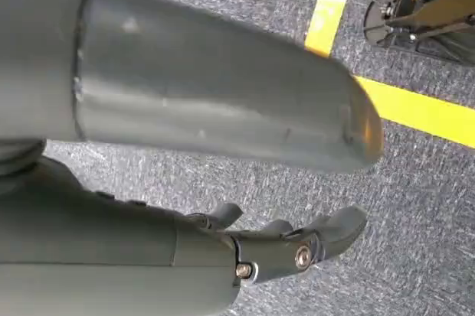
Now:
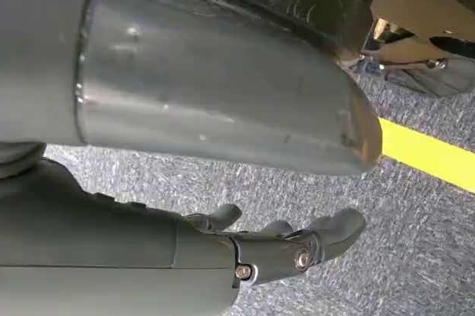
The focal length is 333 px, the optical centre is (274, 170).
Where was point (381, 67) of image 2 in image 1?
[413, 38]
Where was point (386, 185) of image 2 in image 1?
[420, 160]
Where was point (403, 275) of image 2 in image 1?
[442, 251]
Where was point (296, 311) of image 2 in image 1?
[332, 294]
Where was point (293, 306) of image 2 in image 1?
[328, 290]
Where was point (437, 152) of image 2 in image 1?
[473, 123]
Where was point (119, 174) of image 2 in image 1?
[146, 169]
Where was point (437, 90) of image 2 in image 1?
[471, 58]
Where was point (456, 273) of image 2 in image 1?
out of view
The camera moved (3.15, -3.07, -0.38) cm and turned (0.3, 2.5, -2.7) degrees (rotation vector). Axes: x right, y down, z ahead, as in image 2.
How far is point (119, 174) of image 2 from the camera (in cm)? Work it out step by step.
In image 1: (146, 169)
Lens distortion: small
Corrected for the turn = (146, 169) rotated by (-0.3, -2.5, 2.7) degrees = (129, 164)
Disparity in x = 129 − 119 = 10 px
Pixels from centre = 129 − 274 = -145 px
Depth = (focal length × move right − pixels from centre × move ahead) ÷ disparity = (333 × 3.15 − (-145) × (-0.38)) ÷ 10 = (1048.95 − 55.1) ÷ 10 = 993.85 ÷ 10 = 99.4 cm
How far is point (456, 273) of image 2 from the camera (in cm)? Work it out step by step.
In image 1: out of view, so can't triangulate
Estimated depth ≈ 58.0 cm
